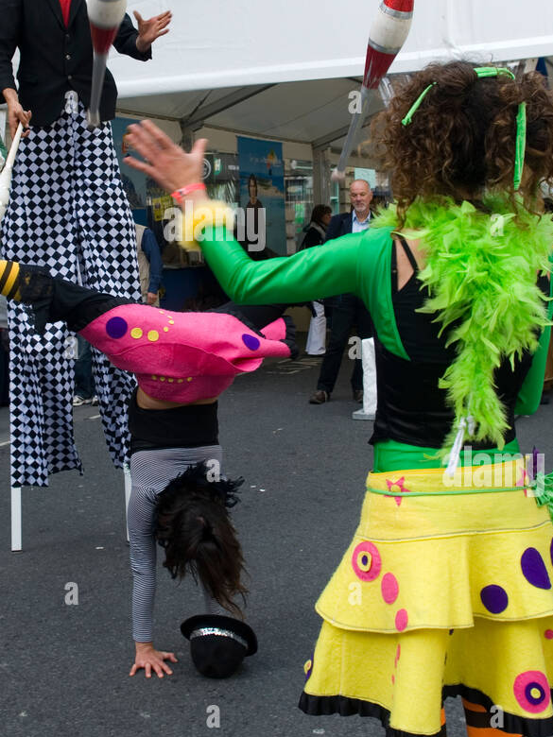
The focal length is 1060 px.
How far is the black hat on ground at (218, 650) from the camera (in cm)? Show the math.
Edges: (182, 636), (256, 636)
Actual size: about 23.2 cm
Apparent size = 256 - 182 = 74 px
Depth = focal length * actual size / apparent size = 1060 * 23.2 / 74 = 332.3 cm
